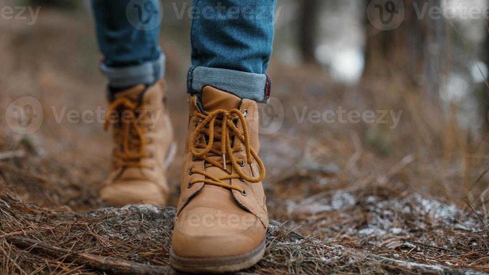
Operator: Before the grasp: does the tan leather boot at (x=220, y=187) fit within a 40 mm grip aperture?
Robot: no
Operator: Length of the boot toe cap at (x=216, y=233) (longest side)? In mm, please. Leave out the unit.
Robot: 98
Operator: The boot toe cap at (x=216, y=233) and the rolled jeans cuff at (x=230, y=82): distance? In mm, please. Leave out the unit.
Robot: 187
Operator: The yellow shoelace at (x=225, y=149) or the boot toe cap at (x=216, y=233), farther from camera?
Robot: yellow shoelace
